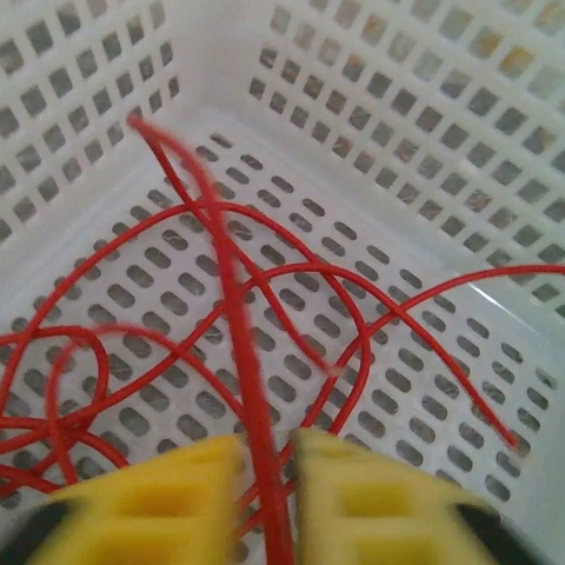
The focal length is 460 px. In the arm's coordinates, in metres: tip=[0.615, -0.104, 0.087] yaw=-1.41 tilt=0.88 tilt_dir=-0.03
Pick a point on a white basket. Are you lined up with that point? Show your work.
White basket: at (416, 95)
Where the gripper would land, going straight down: (227, 464)
Gap right in the picture: about 0.057 m
Gap up in the picture: about 0.114 m
Picture right, in the arm's axes = (cos(yaw), sin(yaw)) = (cos(-1.41), sin(-1.41)) = (0.160, -0.987)
Picture up, in the arm's axes = (-sin(yaw), cos(yaw)) = (0.987, 0.160)
Move = gap right * picture right + gap up * picture up = 0.057 * (0.160, -0.987) + 0.114 * (0.987, 0.160) = (0.122, -0.038) m
New position = tip + move = (0.615, -0.104) + (0.122, -0.038) = (0.737, -0.142) m
Distance to move = sqrt(0.122^2 + (-0.038)^2) = 0.128 m
Lined up (within 0.02 m)? 0.128 >= 0.02, so no
